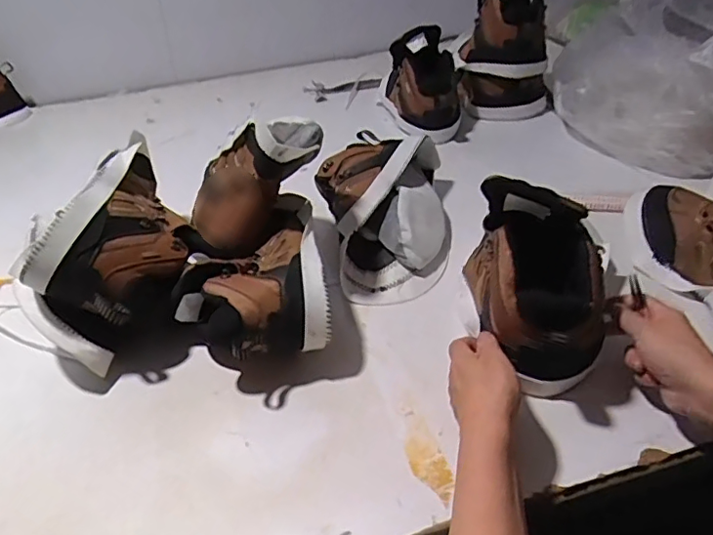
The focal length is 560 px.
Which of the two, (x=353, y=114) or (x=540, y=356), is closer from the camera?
(x=540, y=356)

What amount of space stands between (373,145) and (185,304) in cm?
35.2

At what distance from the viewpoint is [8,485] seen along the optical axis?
0.496 metres

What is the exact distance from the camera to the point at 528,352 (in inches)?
19.72

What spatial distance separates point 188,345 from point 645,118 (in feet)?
2.301

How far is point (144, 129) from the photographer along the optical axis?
1.163 metres

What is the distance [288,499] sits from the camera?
46.9cm

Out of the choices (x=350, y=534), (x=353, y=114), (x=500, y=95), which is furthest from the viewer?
(x=353, y=114)

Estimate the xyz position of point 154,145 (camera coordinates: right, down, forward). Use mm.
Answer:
(-422, -255, 1168)

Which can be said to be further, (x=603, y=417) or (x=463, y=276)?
(x=463, y=276)

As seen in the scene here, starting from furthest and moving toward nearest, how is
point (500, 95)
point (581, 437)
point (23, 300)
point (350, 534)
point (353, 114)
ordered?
point (353, 114)
point (500, 95)
point (23, 300)
point (581, 437)
point (350, 534)

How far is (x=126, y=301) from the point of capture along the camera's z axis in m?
0.556

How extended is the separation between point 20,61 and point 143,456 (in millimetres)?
1238

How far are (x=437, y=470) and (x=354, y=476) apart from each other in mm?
71

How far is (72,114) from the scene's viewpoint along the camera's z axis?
1.235 metres

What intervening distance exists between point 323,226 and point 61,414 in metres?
0.413

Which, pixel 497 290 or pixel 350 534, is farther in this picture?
pixel 497 290

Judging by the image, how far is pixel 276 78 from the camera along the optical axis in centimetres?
124.2

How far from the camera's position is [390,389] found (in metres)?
0.551

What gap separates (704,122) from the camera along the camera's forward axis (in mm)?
765

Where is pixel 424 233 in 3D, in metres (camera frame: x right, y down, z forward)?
(0.083, -0.041, 0.681)

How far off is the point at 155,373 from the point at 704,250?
61.0 centimetres

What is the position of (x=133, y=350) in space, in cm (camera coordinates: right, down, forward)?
(-23.6, 8.8, 59.1)
